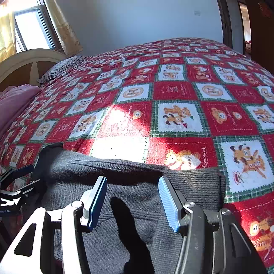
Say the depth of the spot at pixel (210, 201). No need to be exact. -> ~95 mm
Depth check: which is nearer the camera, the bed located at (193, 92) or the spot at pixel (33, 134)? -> the bed located at (193, 92)
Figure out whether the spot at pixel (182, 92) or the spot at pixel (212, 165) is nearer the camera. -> the spot at pixel (212, 165)
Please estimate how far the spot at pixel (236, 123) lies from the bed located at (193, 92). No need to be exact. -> ~121 mm
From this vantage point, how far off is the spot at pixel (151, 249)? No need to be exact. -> ~81 mm
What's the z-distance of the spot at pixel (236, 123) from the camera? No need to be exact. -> ~171 mm
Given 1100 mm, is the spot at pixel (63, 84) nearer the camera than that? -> yes
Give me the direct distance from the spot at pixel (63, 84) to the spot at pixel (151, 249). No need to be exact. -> ~800 mm
